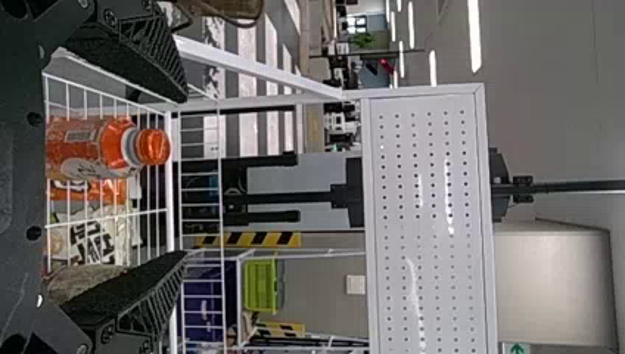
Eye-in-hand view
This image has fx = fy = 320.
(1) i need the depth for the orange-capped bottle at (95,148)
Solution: 0.30 meters, roughly.
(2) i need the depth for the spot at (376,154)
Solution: Approximately 0.50 meters.
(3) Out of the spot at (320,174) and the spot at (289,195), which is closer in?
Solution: The spot at (289,195), I think.
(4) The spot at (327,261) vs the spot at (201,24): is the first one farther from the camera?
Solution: No.
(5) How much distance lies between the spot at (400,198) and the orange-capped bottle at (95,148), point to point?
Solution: The distance is about 0.40 meters.
